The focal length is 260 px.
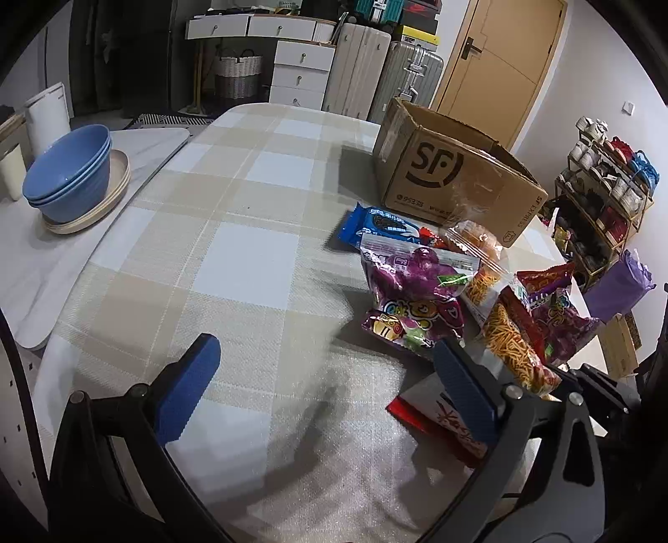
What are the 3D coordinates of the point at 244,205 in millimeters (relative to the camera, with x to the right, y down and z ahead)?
(-91, -64, 266)

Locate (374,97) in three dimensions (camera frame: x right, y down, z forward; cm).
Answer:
(32.7, -115.8, 149.5)

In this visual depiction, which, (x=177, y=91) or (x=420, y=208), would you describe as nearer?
(x=420, y=208)

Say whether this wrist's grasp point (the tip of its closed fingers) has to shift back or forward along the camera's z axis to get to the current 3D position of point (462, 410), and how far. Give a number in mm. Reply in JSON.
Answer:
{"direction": "back", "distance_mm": 56}

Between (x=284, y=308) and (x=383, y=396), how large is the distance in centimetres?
10.1

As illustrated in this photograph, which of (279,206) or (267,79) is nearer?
(279,206)

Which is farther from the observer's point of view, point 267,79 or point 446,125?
point 267,79

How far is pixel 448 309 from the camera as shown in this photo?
0.602ft

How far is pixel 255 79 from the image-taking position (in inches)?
58.37

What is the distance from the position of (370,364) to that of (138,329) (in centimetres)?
18.1

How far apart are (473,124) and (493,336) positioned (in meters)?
2.775

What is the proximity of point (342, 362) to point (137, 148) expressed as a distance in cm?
68.6

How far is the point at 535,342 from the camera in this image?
0.132 metres

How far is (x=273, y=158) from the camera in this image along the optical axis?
0.347 meters

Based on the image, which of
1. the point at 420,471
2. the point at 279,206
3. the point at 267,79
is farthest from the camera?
the point at 267,79

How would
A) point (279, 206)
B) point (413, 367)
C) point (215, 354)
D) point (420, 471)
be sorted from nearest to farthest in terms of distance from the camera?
1. point (215, 354)
2. point (420, 471)
3. point (413, 367)
4. point (279, 206)

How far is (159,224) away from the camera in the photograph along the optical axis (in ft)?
0.731

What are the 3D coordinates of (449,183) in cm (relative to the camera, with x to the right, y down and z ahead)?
(14.6, -9.6, 27.3)

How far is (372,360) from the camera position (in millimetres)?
184

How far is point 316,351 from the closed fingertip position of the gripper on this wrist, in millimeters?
58

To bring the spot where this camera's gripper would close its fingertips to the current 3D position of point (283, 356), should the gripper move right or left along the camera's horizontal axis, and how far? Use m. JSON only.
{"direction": "left", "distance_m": 0.031}

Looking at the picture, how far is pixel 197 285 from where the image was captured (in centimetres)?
19.2

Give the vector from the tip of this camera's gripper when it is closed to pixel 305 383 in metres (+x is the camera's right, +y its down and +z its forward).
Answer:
(-0.015, 0.047, 0.032)

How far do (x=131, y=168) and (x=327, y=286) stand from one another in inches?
20.87

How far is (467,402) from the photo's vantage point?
0.073 meters

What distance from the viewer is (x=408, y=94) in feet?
4.640

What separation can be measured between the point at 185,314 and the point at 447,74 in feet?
8.674
